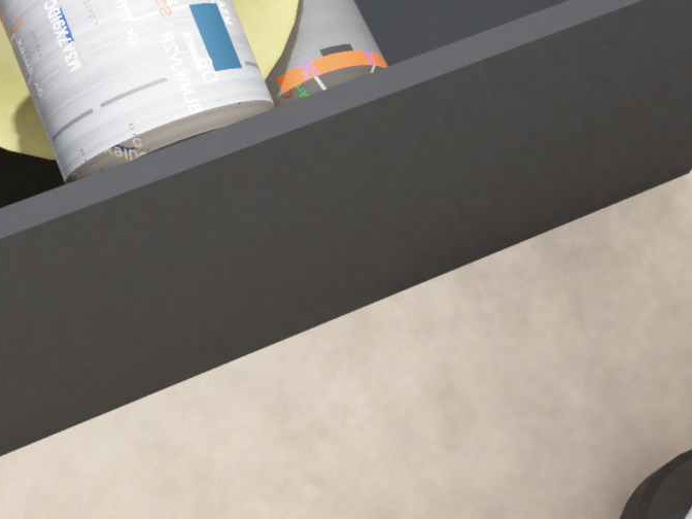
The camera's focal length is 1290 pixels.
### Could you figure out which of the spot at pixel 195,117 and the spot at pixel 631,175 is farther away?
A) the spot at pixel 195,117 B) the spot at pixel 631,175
B)

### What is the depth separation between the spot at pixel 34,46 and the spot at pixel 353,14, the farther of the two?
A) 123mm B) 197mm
A)

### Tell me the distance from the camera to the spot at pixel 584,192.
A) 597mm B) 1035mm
A)

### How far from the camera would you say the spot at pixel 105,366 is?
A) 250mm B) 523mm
B)

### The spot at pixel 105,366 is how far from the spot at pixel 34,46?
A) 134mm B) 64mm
A)

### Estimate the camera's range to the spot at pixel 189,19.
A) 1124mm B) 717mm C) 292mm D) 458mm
D)

